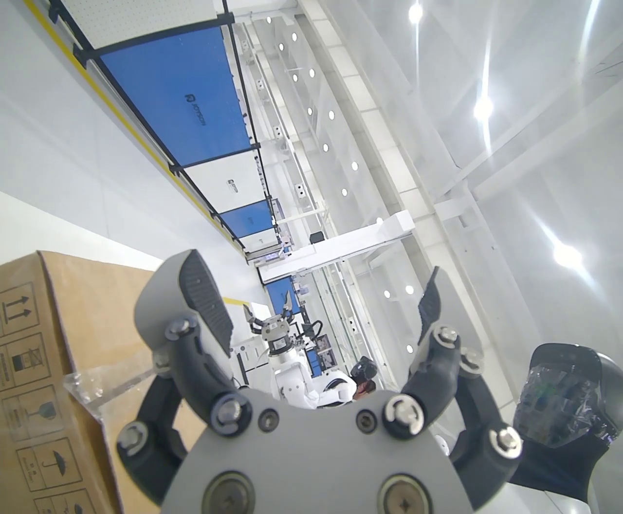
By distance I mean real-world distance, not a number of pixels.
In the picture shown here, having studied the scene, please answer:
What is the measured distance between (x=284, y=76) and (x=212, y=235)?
5944mm

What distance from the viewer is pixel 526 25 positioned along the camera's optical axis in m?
2.542

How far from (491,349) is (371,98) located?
600.0 centimetres

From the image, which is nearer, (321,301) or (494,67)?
(494,67)

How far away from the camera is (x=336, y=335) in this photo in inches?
267.51

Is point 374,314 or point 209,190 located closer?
point 209,190

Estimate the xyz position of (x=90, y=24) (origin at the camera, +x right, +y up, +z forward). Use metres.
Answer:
(-1.548, 1.575, 1.356)

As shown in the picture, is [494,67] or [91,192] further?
[494,67]

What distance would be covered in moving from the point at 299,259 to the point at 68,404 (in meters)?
5.960

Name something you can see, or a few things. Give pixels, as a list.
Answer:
- ceiling (486, 194)

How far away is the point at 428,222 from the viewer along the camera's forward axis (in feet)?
16.044

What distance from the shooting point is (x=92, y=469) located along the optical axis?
14.1 cm

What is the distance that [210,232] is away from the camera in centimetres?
360.4

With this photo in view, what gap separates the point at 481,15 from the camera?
291.6 centimetres

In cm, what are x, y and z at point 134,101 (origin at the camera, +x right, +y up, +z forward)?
(-163.0, 137.3, 194.1)

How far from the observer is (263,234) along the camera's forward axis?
5353 mm

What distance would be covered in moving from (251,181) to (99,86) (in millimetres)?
1964

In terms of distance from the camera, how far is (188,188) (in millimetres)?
3236
